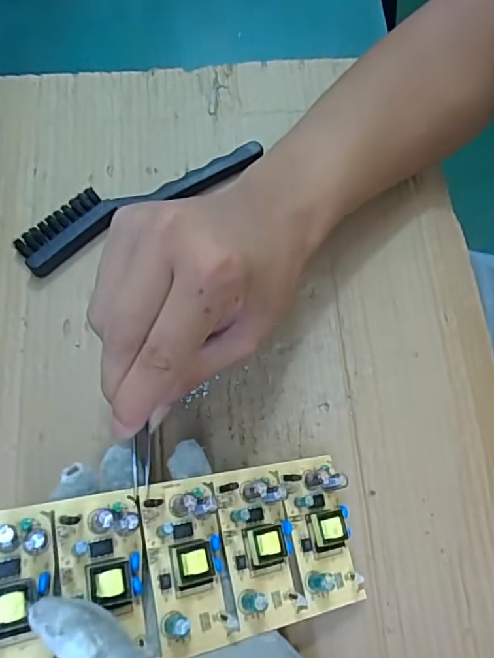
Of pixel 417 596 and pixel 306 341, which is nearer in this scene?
pixel 417 596

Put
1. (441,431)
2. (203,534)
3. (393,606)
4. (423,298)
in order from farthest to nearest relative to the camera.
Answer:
1. (423,298)
2. (441,431)
3. (393,606)
4. (203,534)

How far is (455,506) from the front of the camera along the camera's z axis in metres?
0.27

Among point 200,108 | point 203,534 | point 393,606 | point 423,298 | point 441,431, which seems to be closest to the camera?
point 203,534

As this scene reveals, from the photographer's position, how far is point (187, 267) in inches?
8.07

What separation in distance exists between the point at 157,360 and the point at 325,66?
28.0 centimetres

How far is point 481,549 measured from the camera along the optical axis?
0.881 feet

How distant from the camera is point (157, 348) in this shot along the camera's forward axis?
212mm

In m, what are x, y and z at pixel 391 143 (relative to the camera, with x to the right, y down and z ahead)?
(0.081, -0.104, 0.296)

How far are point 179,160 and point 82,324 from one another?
0.432ft

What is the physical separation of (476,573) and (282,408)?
0.443 ft

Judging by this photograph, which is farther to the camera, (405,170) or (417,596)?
(405,170)

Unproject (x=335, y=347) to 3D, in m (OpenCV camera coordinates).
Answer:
(0.053, 0.012, 0.310)

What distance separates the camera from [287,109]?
0.37m

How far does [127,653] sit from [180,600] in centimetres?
4.6

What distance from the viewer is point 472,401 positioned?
0.30m

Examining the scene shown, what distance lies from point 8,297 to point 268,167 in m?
0.18

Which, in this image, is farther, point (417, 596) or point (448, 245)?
point (448, 245)

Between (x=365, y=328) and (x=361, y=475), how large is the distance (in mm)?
88

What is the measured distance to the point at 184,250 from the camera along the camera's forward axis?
0.674 ft

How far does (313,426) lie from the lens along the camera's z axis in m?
0.29

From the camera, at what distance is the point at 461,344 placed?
1.021ft

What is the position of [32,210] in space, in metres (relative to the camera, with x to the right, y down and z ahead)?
(-0.141, -0.077, 0.343)
